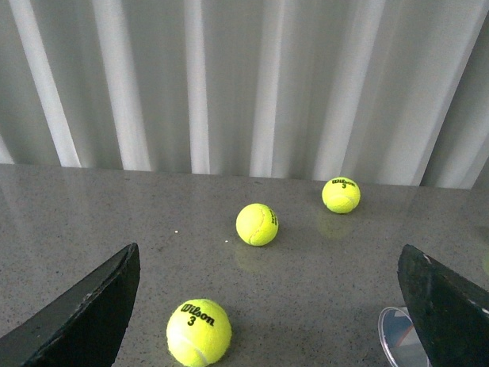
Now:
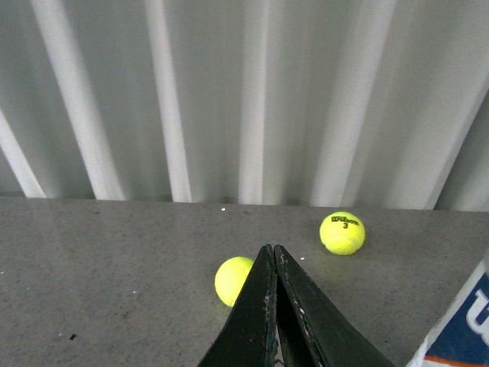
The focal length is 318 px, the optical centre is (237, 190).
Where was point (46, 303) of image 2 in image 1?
[92, 240]
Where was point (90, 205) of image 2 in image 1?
[121, 174]
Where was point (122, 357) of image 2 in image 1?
[161, 276]
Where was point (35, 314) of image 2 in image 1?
[84, 246]
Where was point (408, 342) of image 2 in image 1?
[395, 272]
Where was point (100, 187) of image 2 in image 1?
[130, 158]
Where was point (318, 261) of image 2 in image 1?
[320, 217]
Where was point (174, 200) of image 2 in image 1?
[194, 172]
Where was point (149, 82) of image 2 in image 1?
[180, 65]
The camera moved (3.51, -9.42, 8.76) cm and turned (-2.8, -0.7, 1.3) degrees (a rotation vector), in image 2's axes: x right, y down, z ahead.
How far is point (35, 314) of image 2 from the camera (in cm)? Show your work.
Match in image 1: (84, 246)
Lens distortion: small
With the camera's turn undone = (84, 246) rotated by (2.8, 0.7, -1.3) degrees = (91, 233)
Disparity in y = 233 - 314 = -81 px
Pixels from centre = 233 - 190 = 43 px
Depth = (focal length · move down - pixels from centre · move ahead) / disparity = (318 · (-9.42) - 43 · 8.76) / (-81) = (-2995.56 - 376.68) / (-81) = -3372.24 / (-81) = 41.6 cm
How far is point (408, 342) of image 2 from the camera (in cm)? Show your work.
Match in image 1: (395, 272)
Lens distortion: small
With the camera's turn undone = (395, 272) rotated by (2.8, 0.7, -1.3) degrees = (400, 252)
Disparity in y = 252 - 342 = -90 px
Pixels from centre = 252 - 190 = 62 px
Depth = (focal length · move down - pixels from centre · move ahead) / disparity = (318 · (-9.42) - 62 · 8.76) / (-90) = (-2995.56 - 543.12) / (-90) = -3538.68 / (-90) = 39.3 cm
